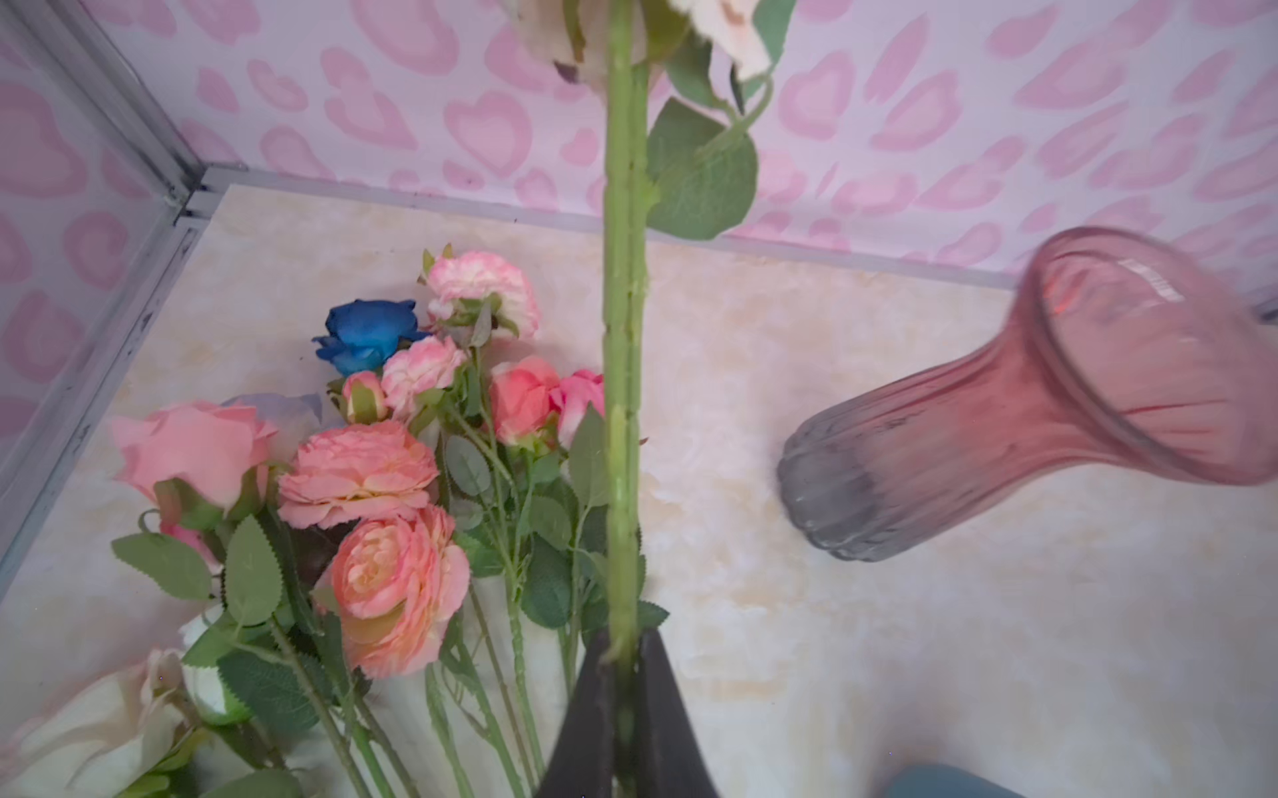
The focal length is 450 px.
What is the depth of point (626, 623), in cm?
8.4
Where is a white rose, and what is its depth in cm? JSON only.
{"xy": [122, 719], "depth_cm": 20.7}
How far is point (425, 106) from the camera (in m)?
0.369
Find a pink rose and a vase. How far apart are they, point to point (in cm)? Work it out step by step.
Pink rose: at (366, 472), depth ≈ 22.6 cm
Vase: at (1125, 370), depth ≈ 18.9 cm
Difference across the image ≈ 34.6 cm
Depth difference = 22.6 - 18.9 = 3.7 cm
Distance = √(difference across the image² + depth difference²) = √(34.6² + 3.7²) = 34.8 cm
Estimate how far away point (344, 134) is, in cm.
39.2
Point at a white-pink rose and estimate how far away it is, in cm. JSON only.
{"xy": [419, 370], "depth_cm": 27.3}
